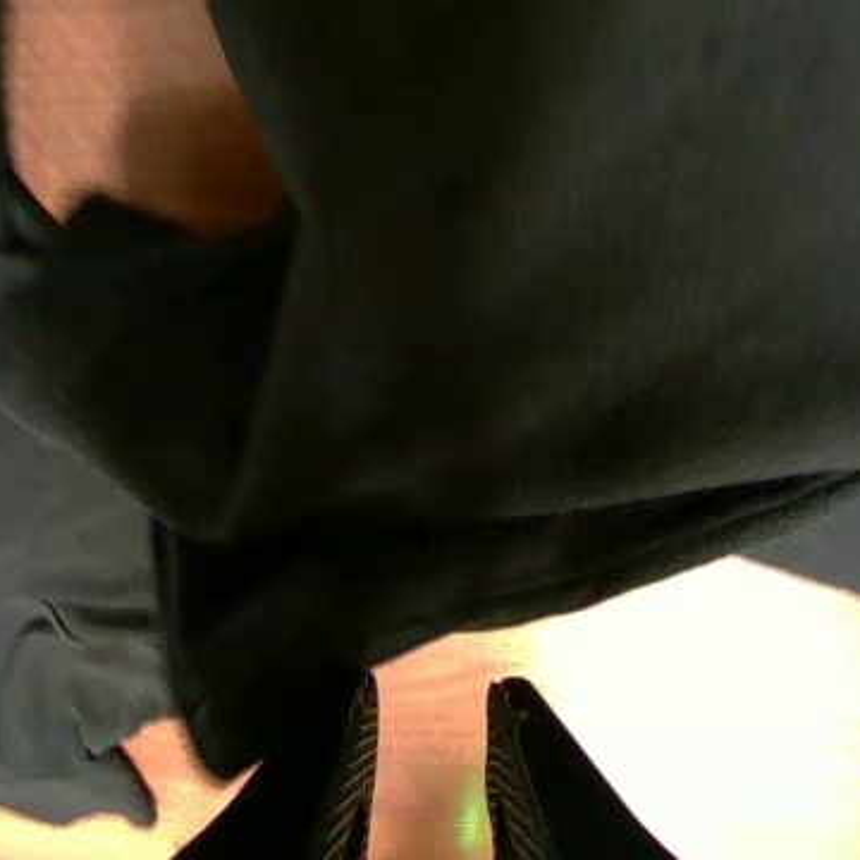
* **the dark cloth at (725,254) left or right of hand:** right
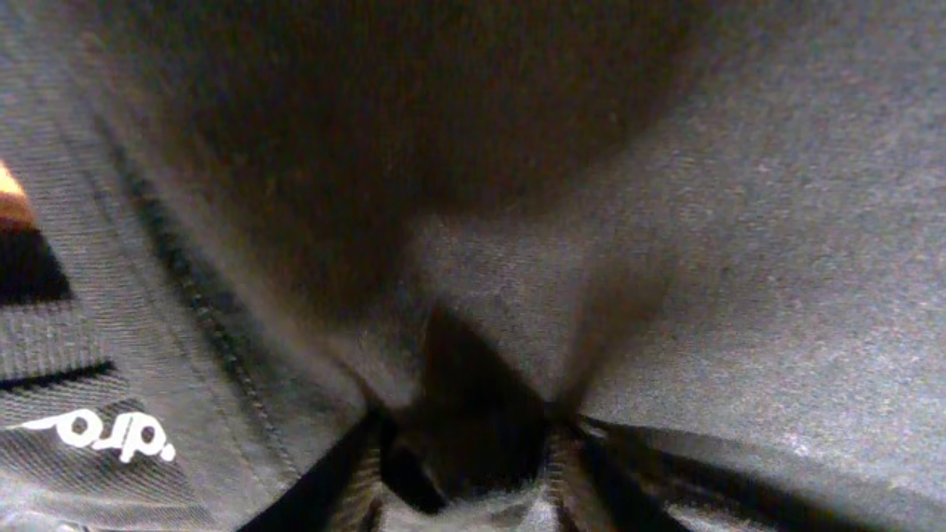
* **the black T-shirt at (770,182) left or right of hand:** right
